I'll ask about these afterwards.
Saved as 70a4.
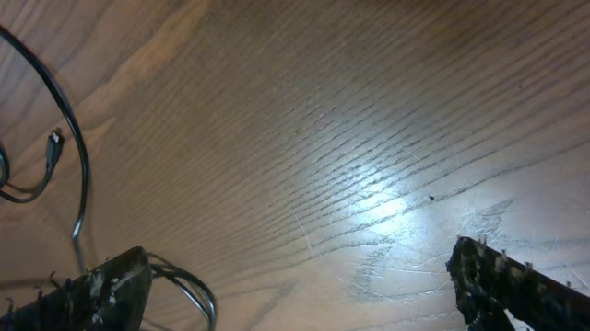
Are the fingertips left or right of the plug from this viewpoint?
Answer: right
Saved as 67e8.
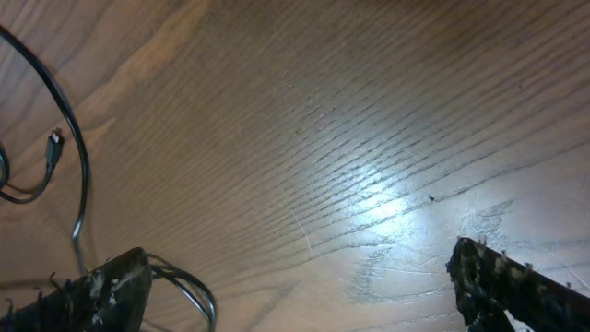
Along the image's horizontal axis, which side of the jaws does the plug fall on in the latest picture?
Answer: left
